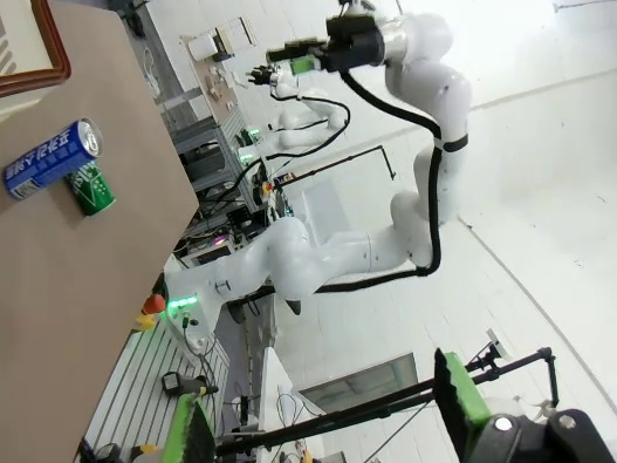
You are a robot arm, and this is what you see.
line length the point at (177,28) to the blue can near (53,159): 14 feet
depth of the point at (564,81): 14 feet
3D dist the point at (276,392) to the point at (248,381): 8 feet
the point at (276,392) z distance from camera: 4 feet
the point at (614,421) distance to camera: 7 feet
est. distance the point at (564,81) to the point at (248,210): 13 feet
